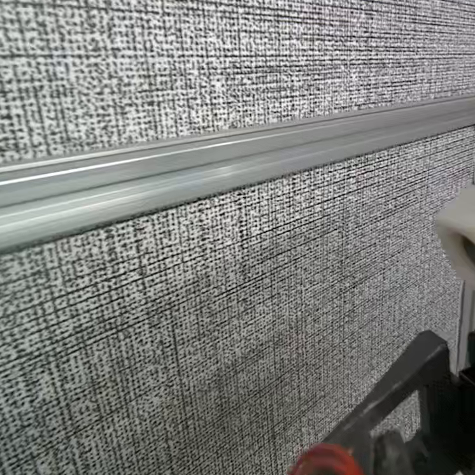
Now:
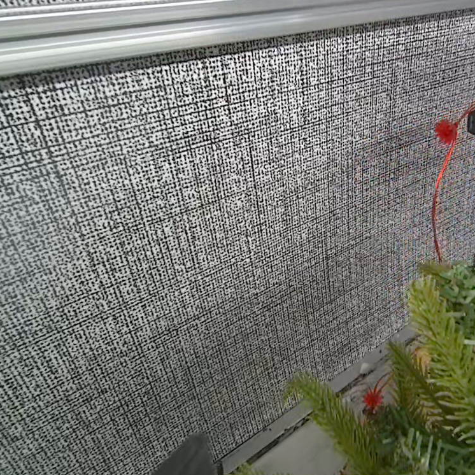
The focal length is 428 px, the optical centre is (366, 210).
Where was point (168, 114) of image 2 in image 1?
[51, 307]
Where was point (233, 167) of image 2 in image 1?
[149, 356]
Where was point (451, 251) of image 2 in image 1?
hidden
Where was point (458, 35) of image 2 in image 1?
[407, 161]
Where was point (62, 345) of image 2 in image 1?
out of view
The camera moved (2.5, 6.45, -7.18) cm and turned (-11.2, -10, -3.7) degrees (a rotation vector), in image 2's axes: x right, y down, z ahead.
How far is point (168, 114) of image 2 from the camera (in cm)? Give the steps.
Match in image 1: (51, 307)
Lens distortion: small, but non-square pixels can throw off triangulation
Estimated depth: about 35.3 cm
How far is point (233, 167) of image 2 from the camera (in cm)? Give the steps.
Match in image 1: (149, 356)
Lens distortion: small, but non-square pixels can throw off triangulation
Estimated depth: about 41.2 cm
